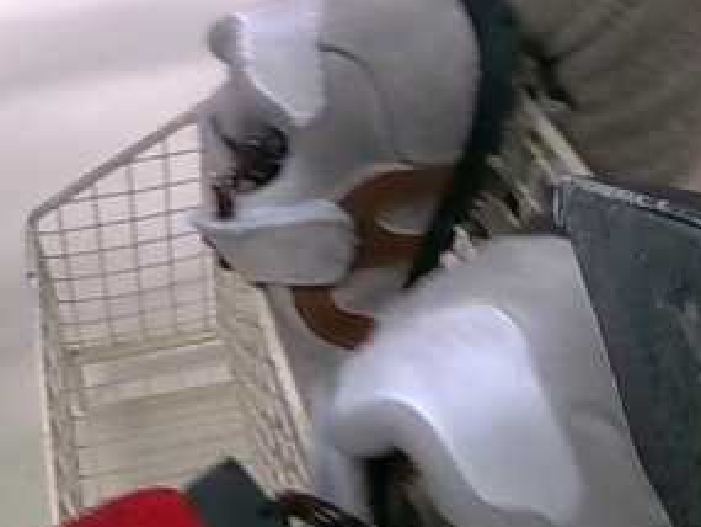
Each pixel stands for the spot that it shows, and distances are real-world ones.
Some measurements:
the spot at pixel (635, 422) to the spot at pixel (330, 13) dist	13.6 cm.
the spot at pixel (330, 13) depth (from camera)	21.0 cm.
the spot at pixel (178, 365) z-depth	41.1 cm.
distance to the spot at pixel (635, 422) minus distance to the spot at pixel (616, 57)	-13.1 cm.
